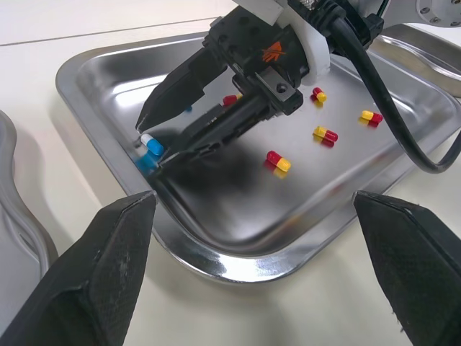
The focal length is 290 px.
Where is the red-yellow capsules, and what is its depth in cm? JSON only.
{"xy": [278, 161], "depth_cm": 19.2}
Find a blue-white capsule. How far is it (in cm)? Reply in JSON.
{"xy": [150, 145], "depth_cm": 18.3}
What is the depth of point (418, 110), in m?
0.278
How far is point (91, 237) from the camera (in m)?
0.066
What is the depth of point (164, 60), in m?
0.242
